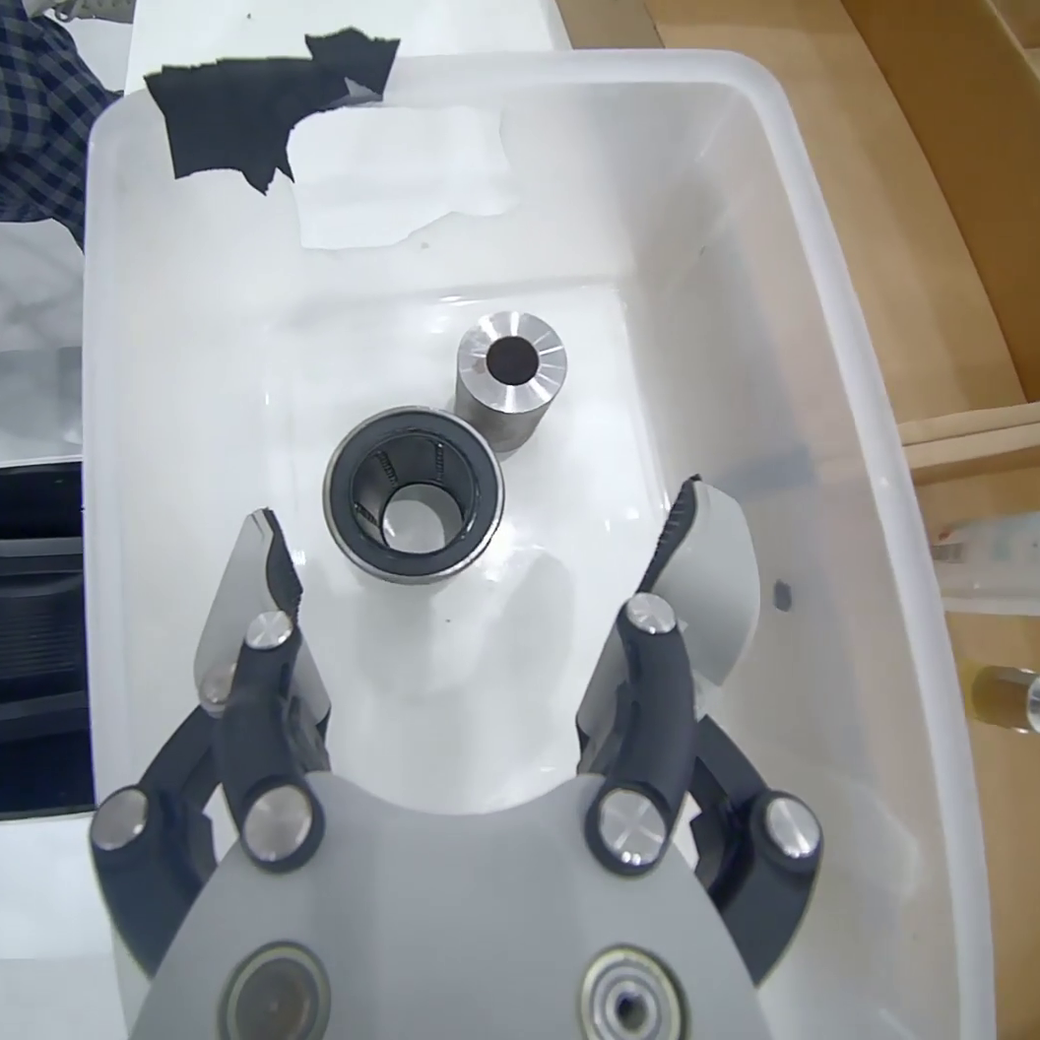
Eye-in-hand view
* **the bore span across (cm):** 1.8
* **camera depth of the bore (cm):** 16.1
